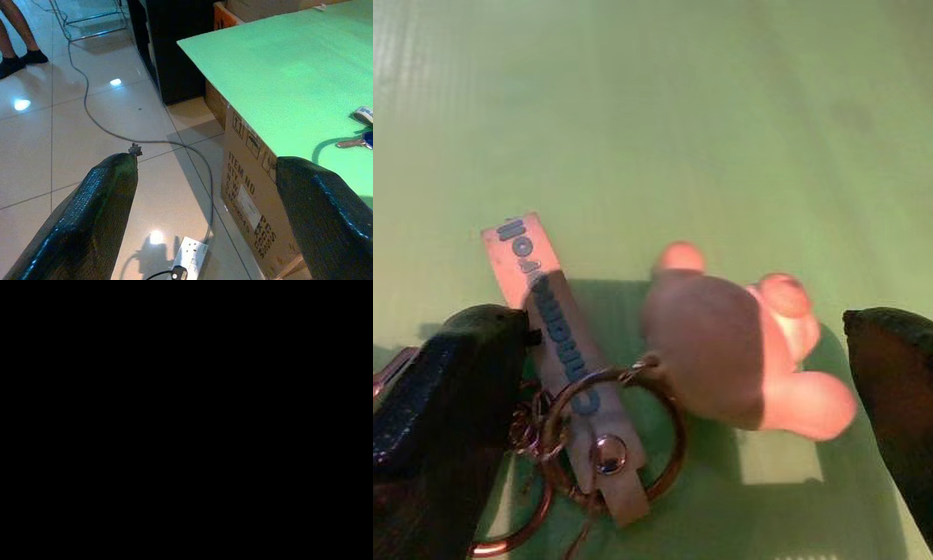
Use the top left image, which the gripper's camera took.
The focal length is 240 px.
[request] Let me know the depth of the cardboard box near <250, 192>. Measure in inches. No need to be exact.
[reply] It's 22 in away.
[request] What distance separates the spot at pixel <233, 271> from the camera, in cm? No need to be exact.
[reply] The camera is 67 cm from the spot at pixel <233, 271>.
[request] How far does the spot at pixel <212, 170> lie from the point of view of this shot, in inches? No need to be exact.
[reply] It's 35 in away.
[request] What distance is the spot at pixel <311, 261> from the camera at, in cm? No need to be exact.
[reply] That's 7 cm.
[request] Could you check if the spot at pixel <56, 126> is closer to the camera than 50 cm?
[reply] No.
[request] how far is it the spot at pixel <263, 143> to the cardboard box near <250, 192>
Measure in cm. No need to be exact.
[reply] Just about 31 cm.
